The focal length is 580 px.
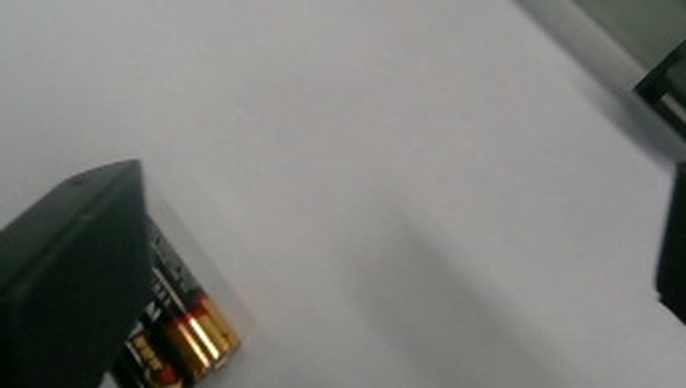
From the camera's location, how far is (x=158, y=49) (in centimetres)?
17.3

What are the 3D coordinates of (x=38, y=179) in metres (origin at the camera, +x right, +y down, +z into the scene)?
(-0.086, -0.004, 0.163)

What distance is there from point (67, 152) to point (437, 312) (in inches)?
4.43

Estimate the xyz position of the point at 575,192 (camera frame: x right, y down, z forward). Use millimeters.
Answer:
(65, 0, 160)

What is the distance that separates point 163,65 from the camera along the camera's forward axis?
172 mm

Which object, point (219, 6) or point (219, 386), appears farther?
point (219, 6)

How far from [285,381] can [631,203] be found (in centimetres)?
10.5

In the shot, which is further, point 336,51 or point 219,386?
point 336,51

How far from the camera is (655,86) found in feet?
0.506

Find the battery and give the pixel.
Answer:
(176, 344)

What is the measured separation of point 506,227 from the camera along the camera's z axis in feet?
0.518

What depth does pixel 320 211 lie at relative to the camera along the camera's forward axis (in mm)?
160

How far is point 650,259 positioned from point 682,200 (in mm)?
78

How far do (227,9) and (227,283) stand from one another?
8.4 cm

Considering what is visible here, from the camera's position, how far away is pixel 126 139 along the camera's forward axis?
0.166 metres

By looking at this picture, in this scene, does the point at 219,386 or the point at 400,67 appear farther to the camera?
the point at 400,67

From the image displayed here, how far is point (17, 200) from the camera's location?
0.161m

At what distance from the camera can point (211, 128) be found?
166 mm
